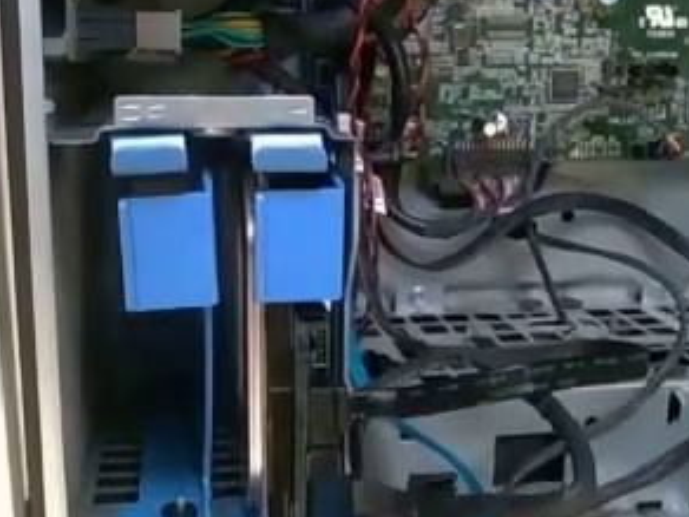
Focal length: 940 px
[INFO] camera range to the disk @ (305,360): 22.5 centimeters
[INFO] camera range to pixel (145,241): 20.6 centimeters
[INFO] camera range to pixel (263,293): 21.4 centimeters
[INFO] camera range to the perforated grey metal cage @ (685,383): 30.8 centimeters
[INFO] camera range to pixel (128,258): 20.6 centimeters
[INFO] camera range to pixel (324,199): 21.3 centimeters
